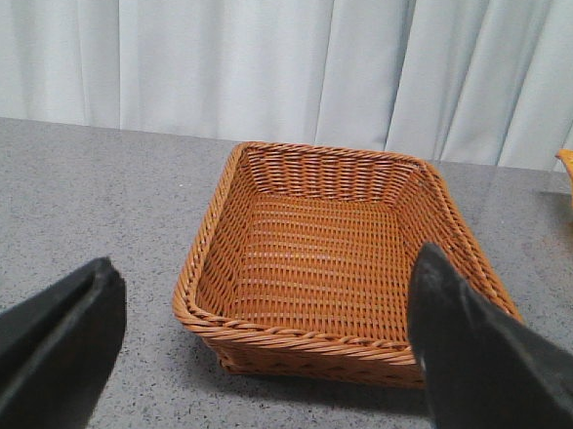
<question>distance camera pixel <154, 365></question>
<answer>around 14.2 in</answer>
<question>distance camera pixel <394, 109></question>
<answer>around 29.1 in</answer>
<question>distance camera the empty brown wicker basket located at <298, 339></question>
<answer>around 11.9 in</answer>
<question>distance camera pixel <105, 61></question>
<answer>around 27.9 in</answer>
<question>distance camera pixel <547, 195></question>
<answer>around 27.9 in</answer>
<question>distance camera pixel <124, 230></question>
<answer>around 20.2 in</answer>
